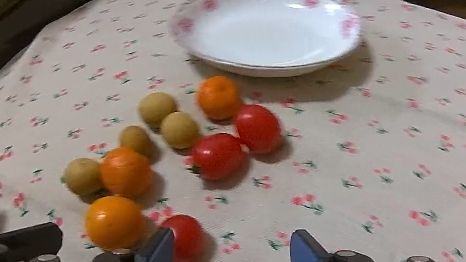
Grasp planning: width of the red tomato located at (259, 127) in cm? Answer: 2.8
Tell me how far into the scene the red tomato located at (259, 127) sits, measured from the camera. (in cm) Answer: 22.2
